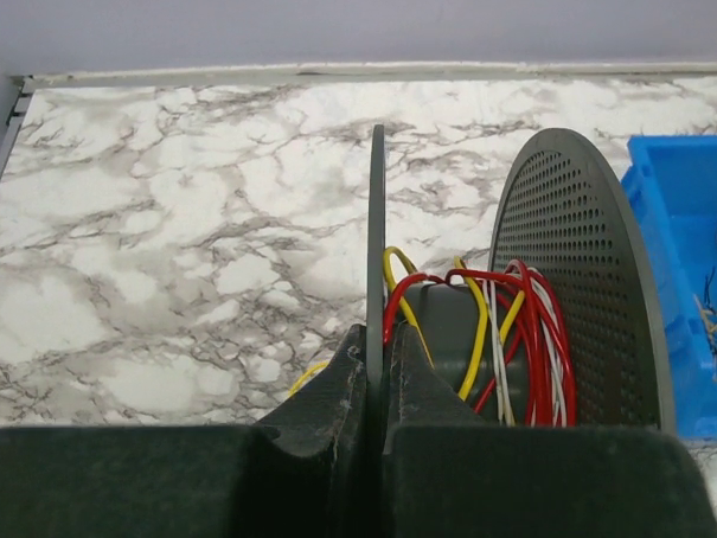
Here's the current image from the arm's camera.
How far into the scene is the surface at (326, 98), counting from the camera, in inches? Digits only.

23.6

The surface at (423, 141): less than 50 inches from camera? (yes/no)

yes

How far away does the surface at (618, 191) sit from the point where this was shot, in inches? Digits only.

5.1

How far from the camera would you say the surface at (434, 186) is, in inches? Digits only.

21.0

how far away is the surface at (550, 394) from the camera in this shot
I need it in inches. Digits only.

6.0

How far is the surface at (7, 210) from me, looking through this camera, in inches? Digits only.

21.7

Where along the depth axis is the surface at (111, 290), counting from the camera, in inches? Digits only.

19.8

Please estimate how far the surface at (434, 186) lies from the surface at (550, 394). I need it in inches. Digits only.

15.8

